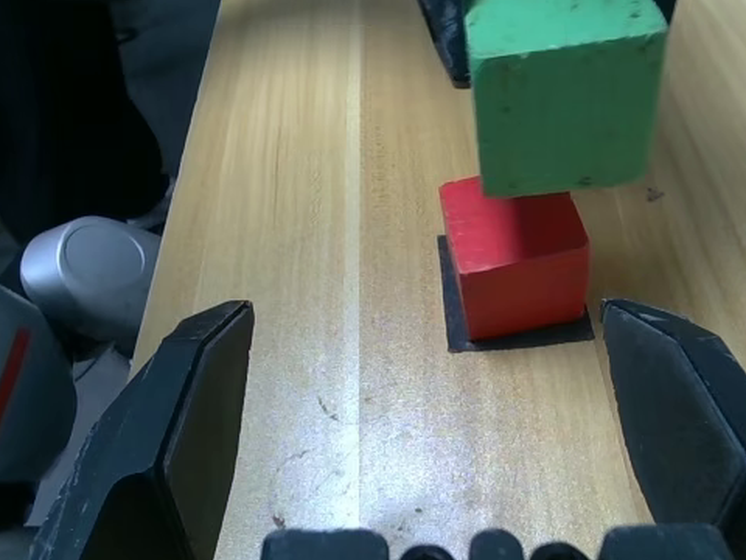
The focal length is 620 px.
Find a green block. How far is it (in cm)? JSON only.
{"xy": [566, 35], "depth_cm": 13.1}
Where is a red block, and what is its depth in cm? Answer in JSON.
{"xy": [518, 248], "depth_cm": 19.1}
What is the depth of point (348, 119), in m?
0.303
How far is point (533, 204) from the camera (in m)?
0.199
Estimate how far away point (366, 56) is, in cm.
33.0
